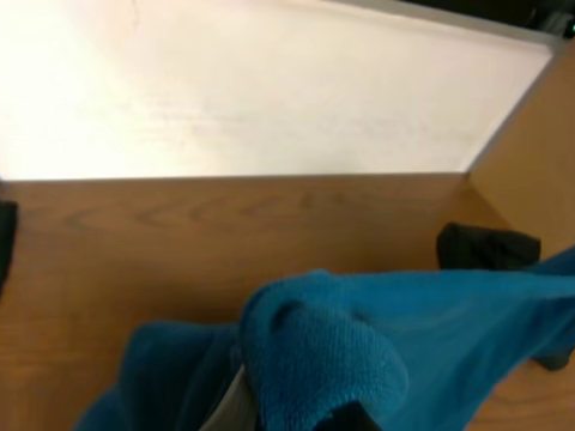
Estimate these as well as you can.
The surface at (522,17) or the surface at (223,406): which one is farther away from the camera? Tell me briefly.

The surface at (522,17), I'd say.

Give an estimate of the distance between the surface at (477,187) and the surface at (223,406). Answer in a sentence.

I'd say 116.6 centimetres.

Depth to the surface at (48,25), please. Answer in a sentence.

Its depth is about 51.2 centimetres.

